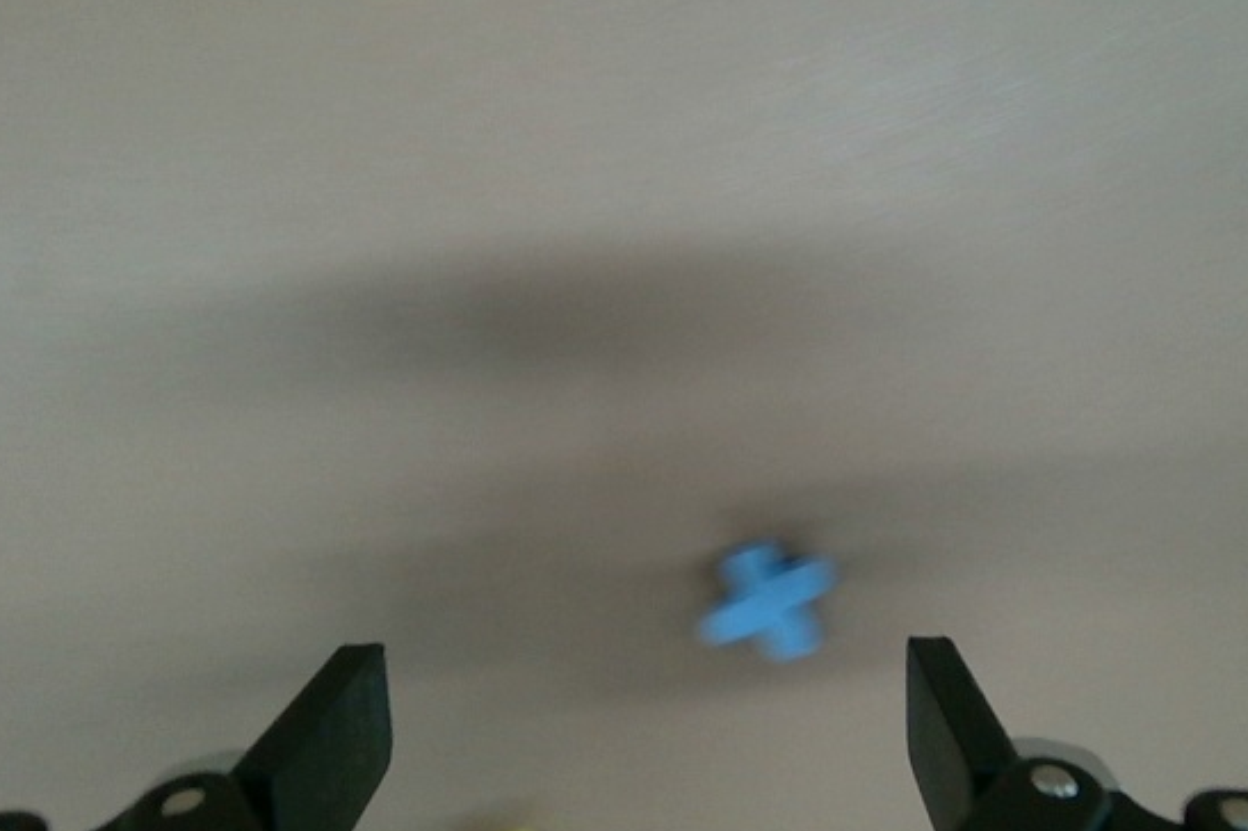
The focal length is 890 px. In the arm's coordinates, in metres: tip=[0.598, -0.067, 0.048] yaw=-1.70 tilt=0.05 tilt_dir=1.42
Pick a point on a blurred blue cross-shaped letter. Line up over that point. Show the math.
Blurred blue cross-shaped letter: at (767, 601)
Where the gripper would land: (669, 557)
Error right in the picture ≈ 0.023 m
Error up in the picture ≈ -0.009 m
Picture right, in the arm's axes = (cos(yaw), sin(yaw)) = (cos(-1.70), sin(-1.70)) = (-0.129, -0.992)
Picture up, in the arm's axes = (-sin(yaw), cos(yaw)) = (0.992, -0.129)
Move = error right × picture right + error up × picture up = 0.023 × (-0.129, -0.992) + (-0.009) × (0.992, -0.129) = (-0.012, -0.022) m
Target = tip + move = (0.598, -0.067) + (-0.012, -0.022) = (0.586, -0.089) m
Length of the move = √((-0.012)² + (-0.022)²) = 0.025 m
Lined up before the move (within 0.02 m)? 0.025 ≥ 0.02, so no
